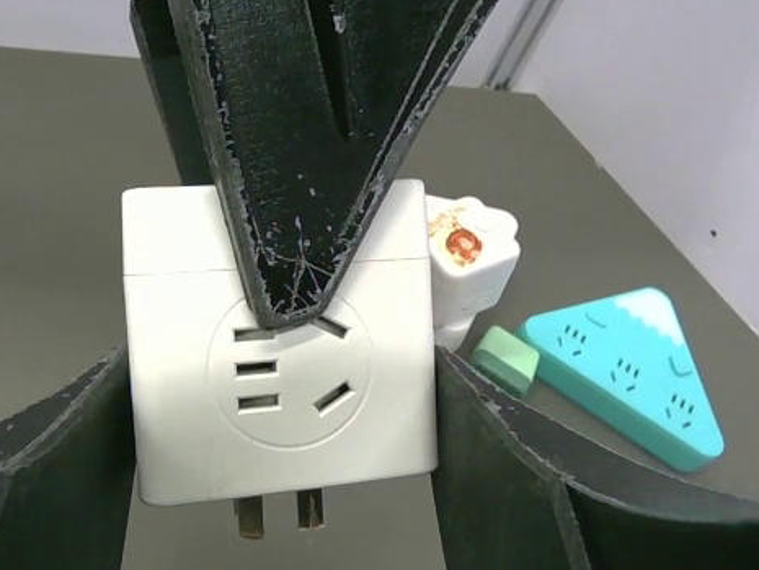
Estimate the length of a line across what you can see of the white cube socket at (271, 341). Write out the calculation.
True size ≈ 5.5 cm
Edges: (130, 347), (432, 336)
Size in the image = √((432 - 130)² + (347 - 336)²) = 302 px
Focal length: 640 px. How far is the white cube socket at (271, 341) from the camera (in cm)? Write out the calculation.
Depth = focal length × true size / size in the image = 640 × 5.5 / 302 = 11.7 cm
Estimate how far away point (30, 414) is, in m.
0.103
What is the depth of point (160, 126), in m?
0.537
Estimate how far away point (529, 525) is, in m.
0.081
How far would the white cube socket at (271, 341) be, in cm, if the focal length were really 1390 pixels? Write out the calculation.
Depth = focal length × true size / size in the image = 1390 × 5.5 / 302 = 25.3 cm
